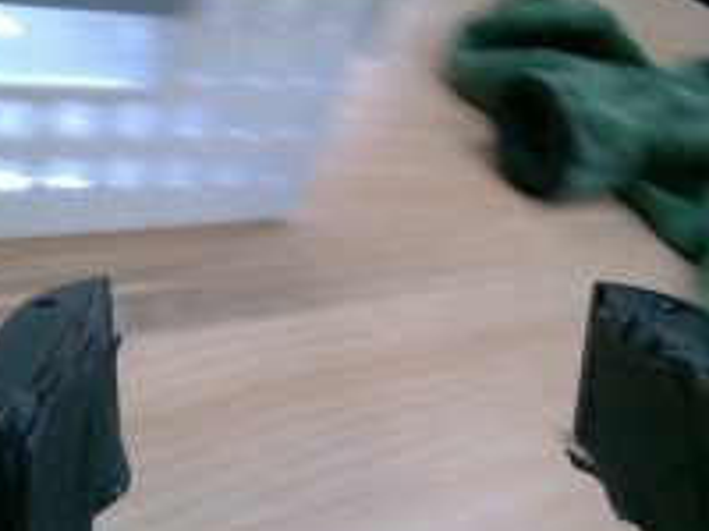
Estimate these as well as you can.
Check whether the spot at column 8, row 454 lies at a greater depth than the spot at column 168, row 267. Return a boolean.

False

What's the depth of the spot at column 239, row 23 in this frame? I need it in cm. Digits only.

17.8

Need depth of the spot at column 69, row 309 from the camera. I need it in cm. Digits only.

8.7

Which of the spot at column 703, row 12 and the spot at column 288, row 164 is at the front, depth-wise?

spot at column 288, row 164

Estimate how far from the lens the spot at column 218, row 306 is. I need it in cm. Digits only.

19.8

